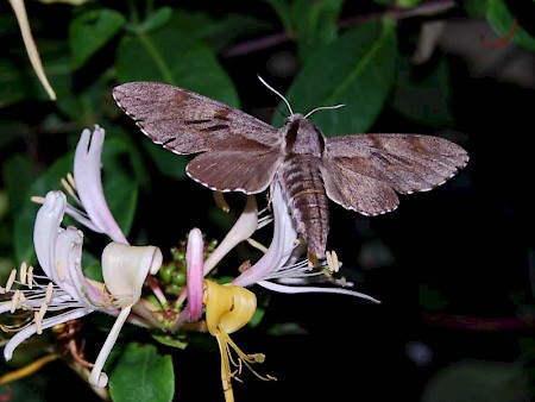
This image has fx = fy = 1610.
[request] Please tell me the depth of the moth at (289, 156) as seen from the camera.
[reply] The moth at (289, 156) has a depth from the camera of 33.2 cm.
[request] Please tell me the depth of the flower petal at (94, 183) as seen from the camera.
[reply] The flower petal at (94, 183) has a depth from the camera of 33.6 cm.
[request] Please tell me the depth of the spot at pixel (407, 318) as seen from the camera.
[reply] The spot at pixel (407, 318) has a depth from the camera of 42.5 cm.
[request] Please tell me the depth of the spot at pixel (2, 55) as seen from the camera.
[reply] The spot at pixel (2, 55) has a depth from the camera of 41.5 cm.
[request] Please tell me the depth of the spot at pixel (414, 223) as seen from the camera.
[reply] The spot at pixel (414, 223) has a depth from the camera of 47.8 cm.
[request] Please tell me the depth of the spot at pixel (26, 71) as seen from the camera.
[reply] The spot at pixel (26, 71) has a depth from the camera of 41.1 cm.
